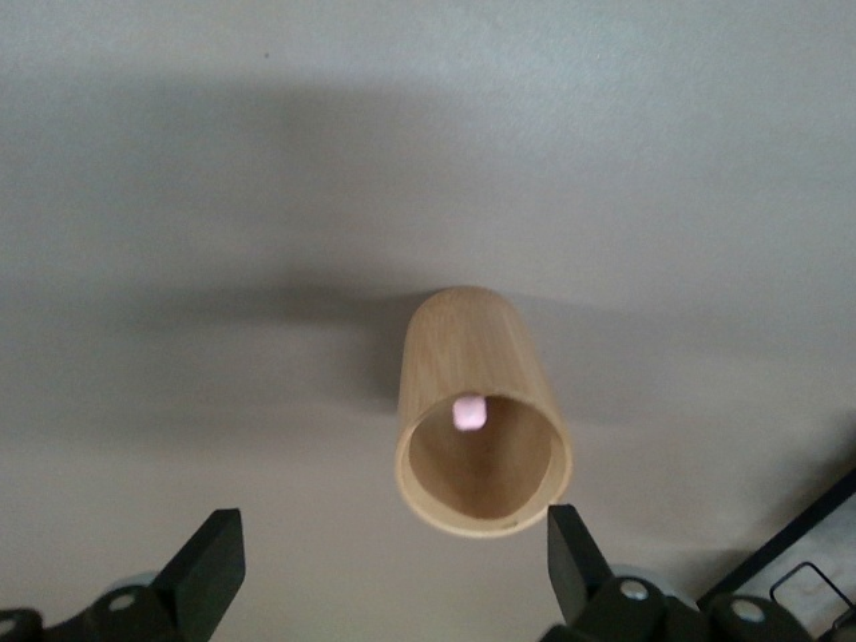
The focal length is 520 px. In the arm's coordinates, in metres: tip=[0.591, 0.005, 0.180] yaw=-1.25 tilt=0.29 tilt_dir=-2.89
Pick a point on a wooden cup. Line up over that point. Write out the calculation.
Wooden cup: at (486, 482)
Where the gripper would land: (411, 348)
Offset right in the image ≈ 0.038 m
Offset up in the image ≈ -0.065 m
Image right, in the arm's axes = (cos(yaw), sin(yaw)) = (cos(-1.25), sin(-1.25)) = (0.315, -0.949)
Image up, in the arm's axes = (-sin(yaw), cos(yaw)) = (0.949, 0.315)
Move = offset right × image right + offset up × image up = 0.038 × (0.315, -0.949) + (-0.065) × (0.949, 0.315) = (-0.050, -0.057) m
Target = tip + move = (0.591, 0.005) + (-0.050, -0.057) = (0.541, -0.052) m
Distance to move = √((-0.050)² + (-0.057)²) = 0.076 m
Lined up already (within 0.02 m)? 0.076 ≥ 0.02, so no
